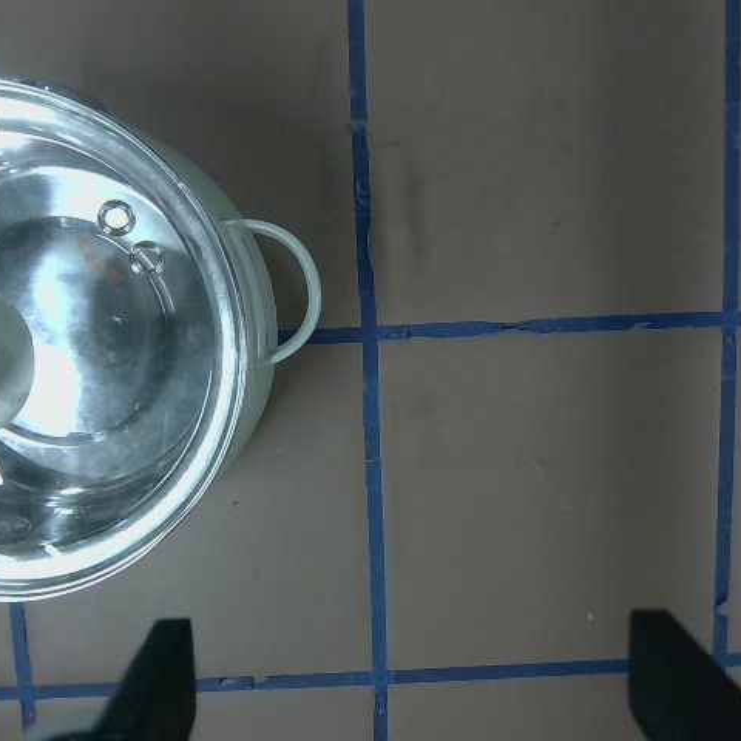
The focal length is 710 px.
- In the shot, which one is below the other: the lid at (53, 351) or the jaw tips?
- the jaw tips
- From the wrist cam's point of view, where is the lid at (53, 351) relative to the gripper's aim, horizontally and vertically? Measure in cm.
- 18.3 centimetres to the left / 4.6 centimetres up
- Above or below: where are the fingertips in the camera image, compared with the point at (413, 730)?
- above
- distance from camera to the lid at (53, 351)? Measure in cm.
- about 40.4 centimetres
